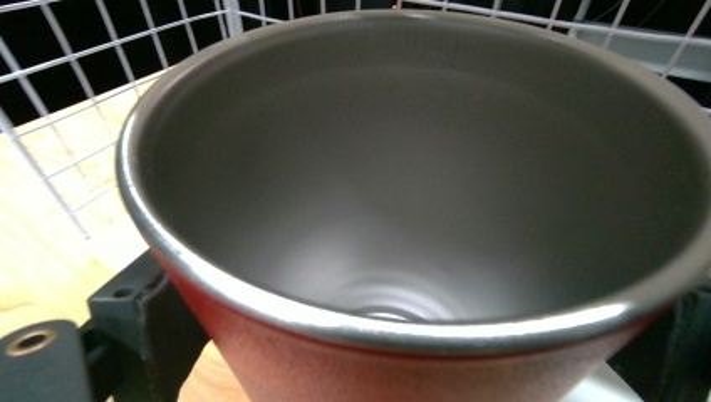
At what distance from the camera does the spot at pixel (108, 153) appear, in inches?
12.6 in
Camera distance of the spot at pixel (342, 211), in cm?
12.2 cm
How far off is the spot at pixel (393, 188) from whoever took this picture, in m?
0.120 m
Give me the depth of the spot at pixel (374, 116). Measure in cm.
10.8 cm
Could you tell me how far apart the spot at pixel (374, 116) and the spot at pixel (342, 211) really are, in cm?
3.4 cm
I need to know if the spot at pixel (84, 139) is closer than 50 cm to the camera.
Yes
